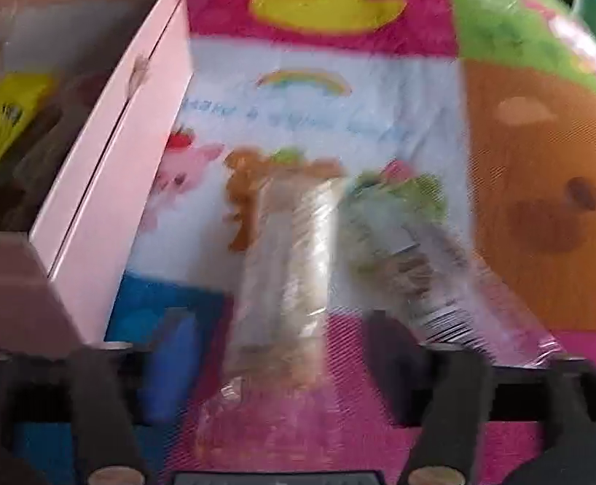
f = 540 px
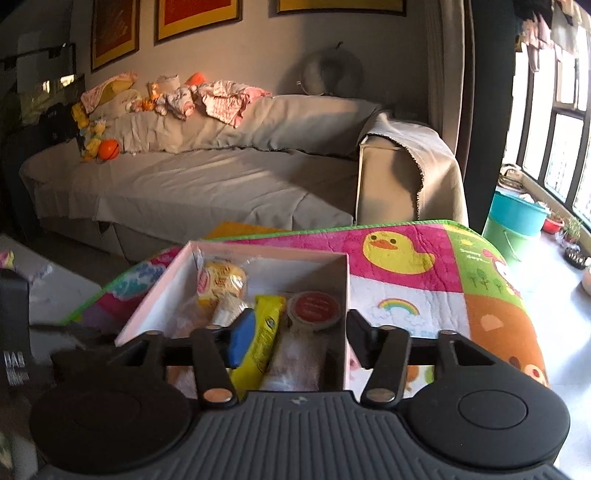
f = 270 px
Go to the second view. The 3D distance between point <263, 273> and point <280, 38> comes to 145.5 cm.
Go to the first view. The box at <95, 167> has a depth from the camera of 18.4 cm.
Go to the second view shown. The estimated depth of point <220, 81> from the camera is 122.6 cm.
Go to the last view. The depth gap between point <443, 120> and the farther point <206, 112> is 44.1 cm.
